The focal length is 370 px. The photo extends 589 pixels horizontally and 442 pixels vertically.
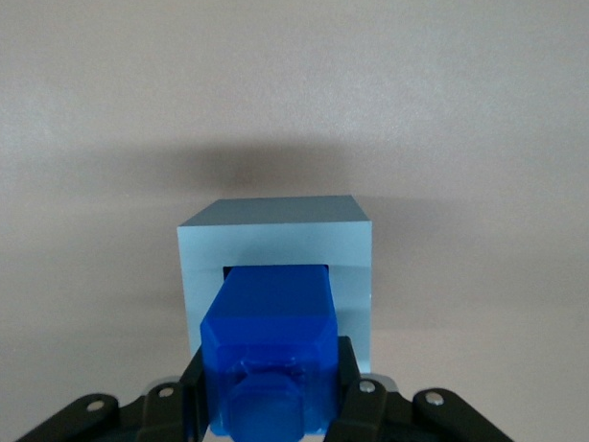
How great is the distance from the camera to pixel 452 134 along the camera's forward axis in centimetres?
23.5

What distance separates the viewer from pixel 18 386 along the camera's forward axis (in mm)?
286

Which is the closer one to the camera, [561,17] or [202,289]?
[202,289]

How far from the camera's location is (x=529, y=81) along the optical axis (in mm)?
227

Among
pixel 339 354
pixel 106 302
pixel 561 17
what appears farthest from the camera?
pixel 106 302

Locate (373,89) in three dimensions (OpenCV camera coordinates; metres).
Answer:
(0.050, -0.083, 0.231)

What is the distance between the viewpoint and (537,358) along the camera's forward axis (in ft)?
0.88

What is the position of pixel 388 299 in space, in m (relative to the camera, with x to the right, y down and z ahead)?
(0.067, 0.056, 0.261)

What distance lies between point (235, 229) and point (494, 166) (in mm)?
177

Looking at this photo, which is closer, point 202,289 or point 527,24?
point 202,289

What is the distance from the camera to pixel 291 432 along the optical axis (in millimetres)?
114

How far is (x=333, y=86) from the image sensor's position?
23.2 cm

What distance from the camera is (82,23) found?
8.99 inches

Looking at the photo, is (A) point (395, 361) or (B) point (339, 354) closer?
(B) point (339, 354)

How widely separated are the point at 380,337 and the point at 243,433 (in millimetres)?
173

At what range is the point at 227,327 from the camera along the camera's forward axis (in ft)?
0.41

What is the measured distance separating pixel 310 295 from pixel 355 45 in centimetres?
16.3

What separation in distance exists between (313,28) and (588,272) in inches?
9.84

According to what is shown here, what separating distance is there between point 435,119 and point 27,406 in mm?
368

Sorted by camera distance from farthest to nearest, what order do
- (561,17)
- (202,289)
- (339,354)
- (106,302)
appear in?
1. (106,302)
2. (561,17)
3. (202,289)
4. (339,354)

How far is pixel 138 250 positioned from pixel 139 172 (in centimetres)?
5.5

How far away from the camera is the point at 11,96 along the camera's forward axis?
239mm

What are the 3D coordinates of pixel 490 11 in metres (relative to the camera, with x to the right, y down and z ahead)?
(0.119, -0.127, 0.219)
